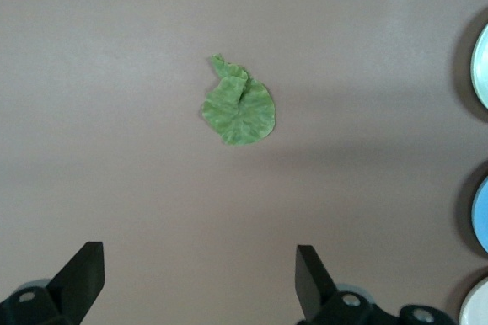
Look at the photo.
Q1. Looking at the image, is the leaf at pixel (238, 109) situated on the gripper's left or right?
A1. Right!

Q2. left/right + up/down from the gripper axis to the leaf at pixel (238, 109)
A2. Move 0.037 m to the right and 0.076 m up.

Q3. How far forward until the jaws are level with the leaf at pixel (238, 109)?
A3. About 0.358 m along the axis.

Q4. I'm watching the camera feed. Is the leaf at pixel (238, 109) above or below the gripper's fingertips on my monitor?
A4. In the camera image, the leaf at pixel (238, 109) is above the gripper's fingertips.

